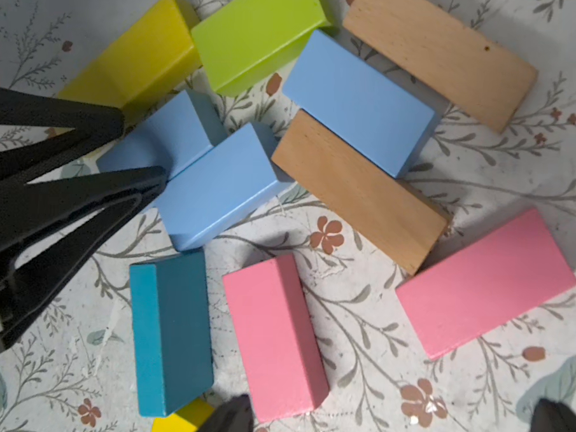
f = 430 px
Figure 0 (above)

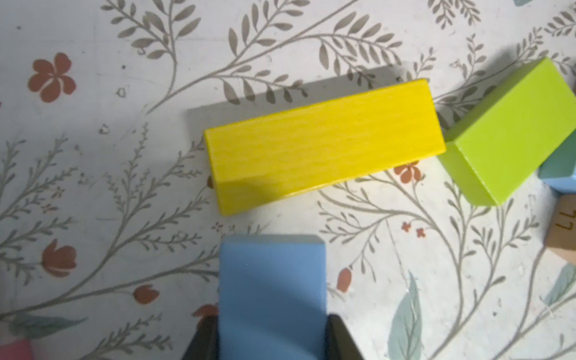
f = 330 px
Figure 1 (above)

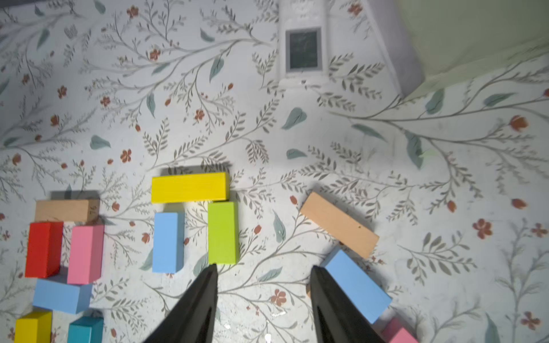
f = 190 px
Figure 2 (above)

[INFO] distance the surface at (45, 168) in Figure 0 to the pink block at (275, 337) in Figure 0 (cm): 11.3
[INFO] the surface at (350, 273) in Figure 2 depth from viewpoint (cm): 18.5
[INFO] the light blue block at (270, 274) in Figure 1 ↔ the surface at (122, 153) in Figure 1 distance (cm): 7.0
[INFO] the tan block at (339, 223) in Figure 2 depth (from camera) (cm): 19.2
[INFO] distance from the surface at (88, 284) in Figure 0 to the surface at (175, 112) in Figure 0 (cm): 10.7
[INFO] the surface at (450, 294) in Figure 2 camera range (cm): 18.4
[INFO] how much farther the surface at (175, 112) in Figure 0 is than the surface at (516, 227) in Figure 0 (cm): 7.2
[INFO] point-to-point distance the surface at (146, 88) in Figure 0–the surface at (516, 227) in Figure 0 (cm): 17.7
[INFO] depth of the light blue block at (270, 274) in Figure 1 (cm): 9.1
